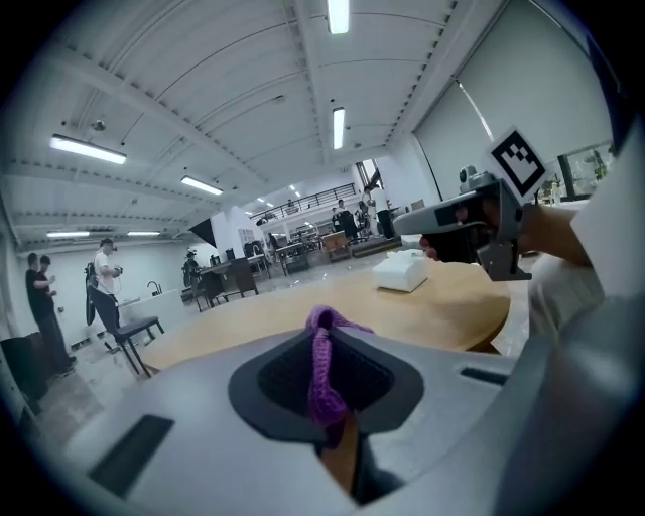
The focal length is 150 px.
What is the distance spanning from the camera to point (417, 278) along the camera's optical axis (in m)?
0.30

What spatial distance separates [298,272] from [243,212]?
9.441ft

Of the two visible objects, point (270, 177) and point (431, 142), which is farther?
point (270, 177)

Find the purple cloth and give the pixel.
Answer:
(325, 368)

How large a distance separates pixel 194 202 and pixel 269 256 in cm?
275.5

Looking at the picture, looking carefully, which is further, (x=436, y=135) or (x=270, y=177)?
(x=270, y=177)

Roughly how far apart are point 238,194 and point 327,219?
9.484ft

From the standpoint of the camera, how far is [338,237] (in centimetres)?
393.9

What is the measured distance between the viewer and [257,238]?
5017 mm

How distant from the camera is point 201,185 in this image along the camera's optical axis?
8.485 ft

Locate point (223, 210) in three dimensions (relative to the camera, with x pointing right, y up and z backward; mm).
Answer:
(-3075, 1449, -4240)

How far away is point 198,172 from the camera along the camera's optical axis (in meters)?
2.52

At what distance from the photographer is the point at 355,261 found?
349.3 centimetres

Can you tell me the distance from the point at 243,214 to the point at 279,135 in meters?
3.02

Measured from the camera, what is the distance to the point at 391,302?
276mm

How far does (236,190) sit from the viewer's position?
4055 millimetres

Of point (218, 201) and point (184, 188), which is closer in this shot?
point (184, 188)

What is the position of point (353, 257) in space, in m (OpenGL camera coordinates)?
(0.879, -0.045, -4.040)
